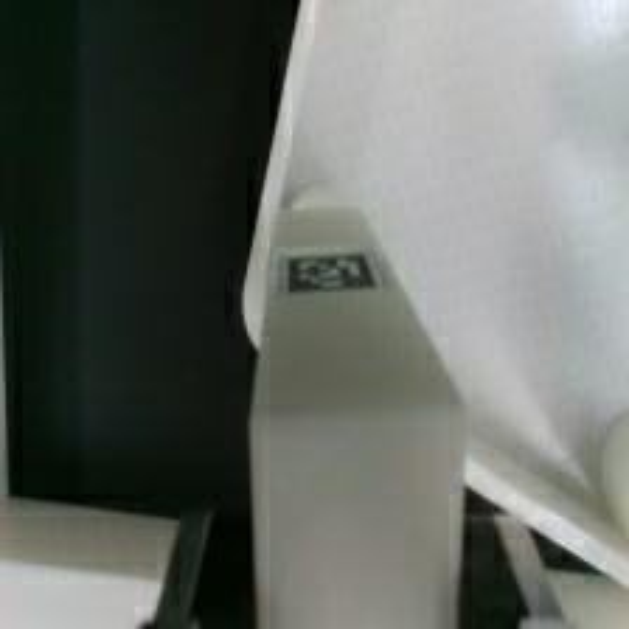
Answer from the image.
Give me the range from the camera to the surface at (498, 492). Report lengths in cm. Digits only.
19.8

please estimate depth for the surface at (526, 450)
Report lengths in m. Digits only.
0.211

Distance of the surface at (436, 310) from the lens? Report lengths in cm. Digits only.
20.1

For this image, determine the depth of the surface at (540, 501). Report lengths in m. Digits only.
0.206

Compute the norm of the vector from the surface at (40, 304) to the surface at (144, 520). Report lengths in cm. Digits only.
7.1

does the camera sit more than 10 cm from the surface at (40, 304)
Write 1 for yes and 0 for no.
1

